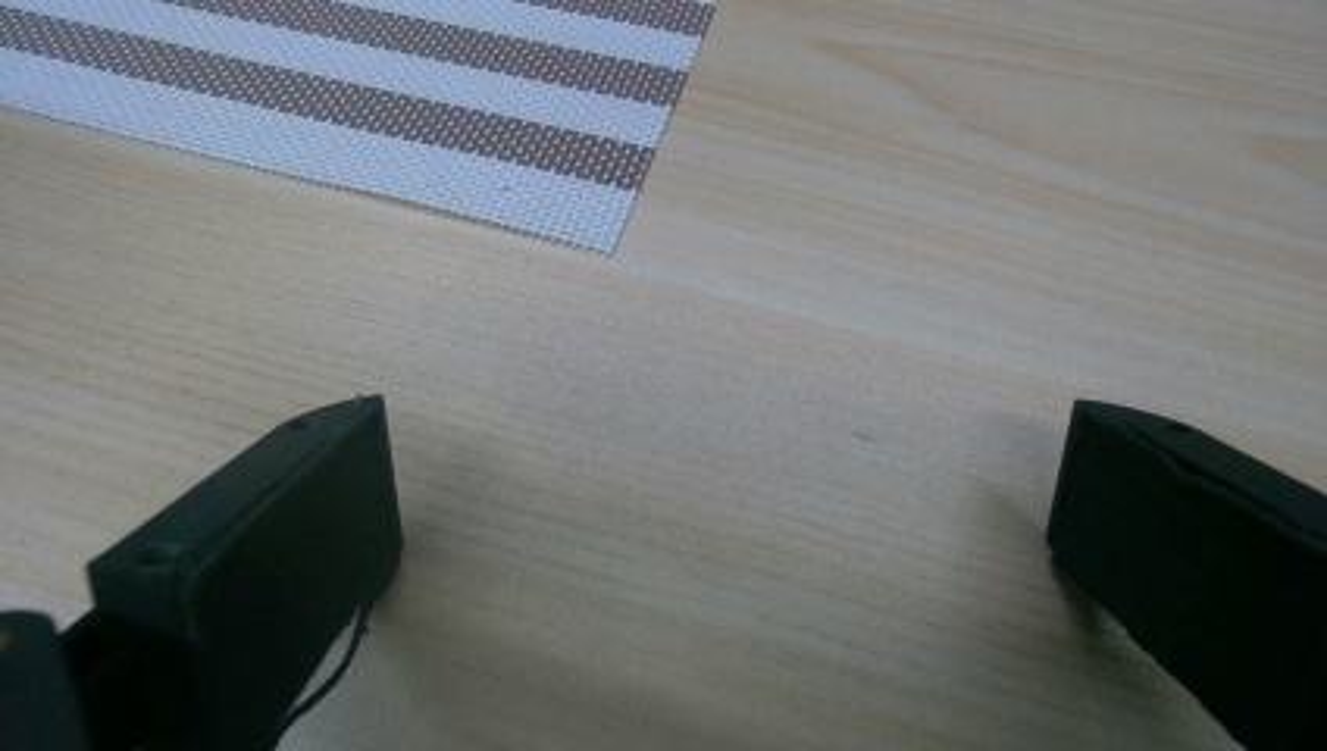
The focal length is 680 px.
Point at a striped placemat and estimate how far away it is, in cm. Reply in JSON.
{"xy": [477, 107], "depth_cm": 13.5}
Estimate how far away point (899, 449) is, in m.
0.10
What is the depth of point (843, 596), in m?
0.09
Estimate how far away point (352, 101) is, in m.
0.14
